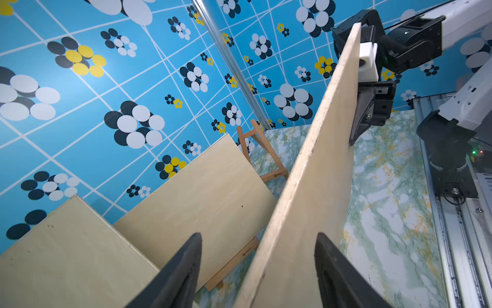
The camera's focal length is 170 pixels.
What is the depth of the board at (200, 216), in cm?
52.2
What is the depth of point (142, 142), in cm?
61.6
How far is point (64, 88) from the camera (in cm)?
47.8
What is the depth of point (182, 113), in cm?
73.6
